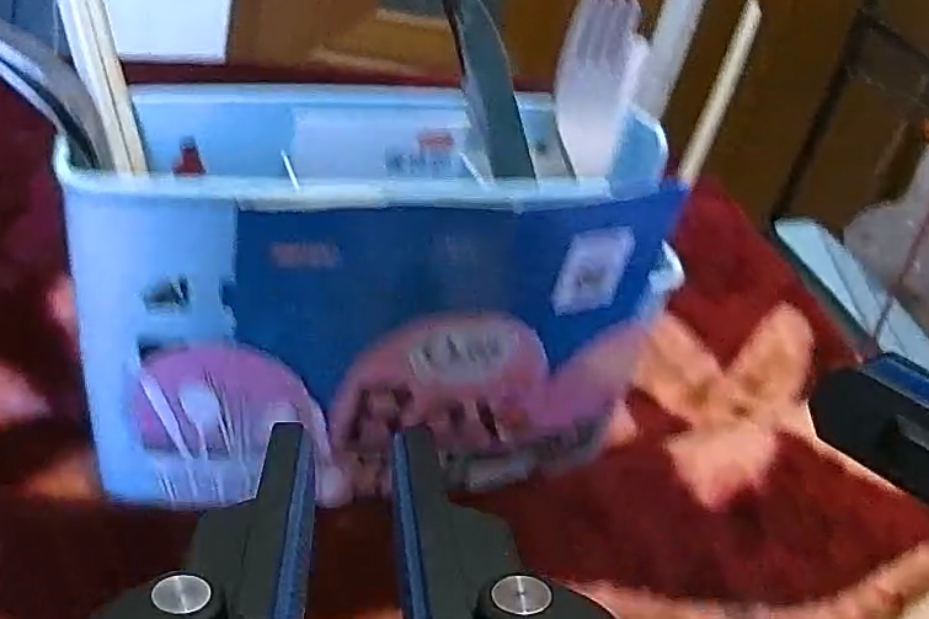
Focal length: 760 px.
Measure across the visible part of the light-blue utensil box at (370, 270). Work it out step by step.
True size ≈ 12.7 cm
Opposite edges: (366, 88), (376, 491)
Size in the image = √((376 - 366)² + (491 - 88)²) = 403 px
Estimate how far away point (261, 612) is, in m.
0.076
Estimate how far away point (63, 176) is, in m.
0.170
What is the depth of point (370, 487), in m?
0.232
